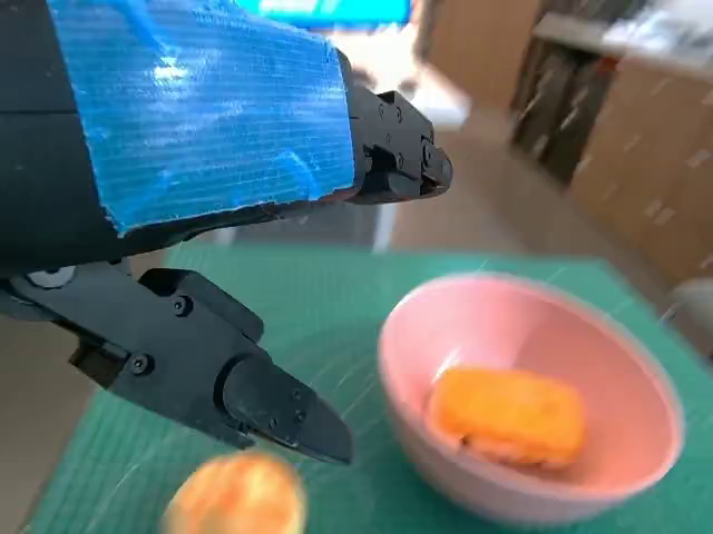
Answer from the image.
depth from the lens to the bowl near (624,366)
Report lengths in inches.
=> 12.5
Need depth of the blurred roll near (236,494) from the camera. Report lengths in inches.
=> 9.8
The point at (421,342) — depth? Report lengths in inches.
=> 13.2
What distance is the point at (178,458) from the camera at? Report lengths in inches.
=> 12.1
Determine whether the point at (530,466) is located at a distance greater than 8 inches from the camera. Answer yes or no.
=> yes
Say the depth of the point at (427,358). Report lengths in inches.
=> 13.4
